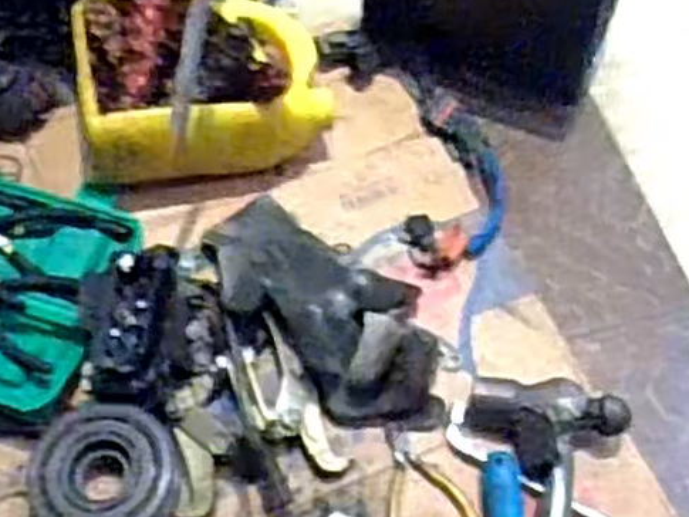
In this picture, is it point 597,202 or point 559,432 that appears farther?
point 597,202

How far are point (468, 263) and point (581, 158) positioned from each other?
0.544 feet

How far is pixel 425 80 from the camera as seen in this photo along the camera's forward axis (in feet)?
3.288

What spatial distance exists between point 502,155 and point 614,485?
32.8cm

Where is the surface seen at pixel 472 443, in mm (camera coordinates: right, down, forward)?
(101, 146, 808)

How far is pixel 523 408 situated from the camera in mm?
802

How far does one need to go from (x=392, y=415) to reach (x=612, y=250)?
267 mm

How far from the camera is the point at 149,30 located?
0.907 metres

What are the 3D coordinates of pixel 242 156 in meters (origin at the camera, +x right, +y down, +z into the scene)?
(-0.090, -0.090, 0.900)

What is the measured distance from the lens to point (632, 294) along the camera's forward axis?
0.897 meters

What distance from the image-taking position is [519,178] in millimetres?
963

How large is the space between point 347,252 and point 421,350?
137 millimetres

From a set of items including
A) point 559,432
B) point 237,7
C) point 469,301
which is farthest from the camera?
point 237,7

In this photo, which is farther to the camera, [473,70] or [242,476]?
[473,70]

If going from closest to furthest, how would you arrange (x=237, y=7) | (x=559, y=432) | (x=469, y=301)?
(x=559, y=432) < (x=469, y=301) < (x=237, y=7)

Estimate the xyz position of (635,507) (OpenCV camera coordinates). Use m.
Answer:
(0.224, 0.192, 0.794)

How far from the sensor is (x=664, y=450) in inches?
32.52

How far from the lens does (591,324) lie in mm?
879

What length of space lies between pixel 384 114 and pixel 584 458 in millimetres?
381

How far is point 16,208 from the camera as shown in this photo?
0.920 metres

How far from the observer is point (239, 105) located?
0.889m

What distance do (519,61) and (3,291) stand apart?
51.5 cm
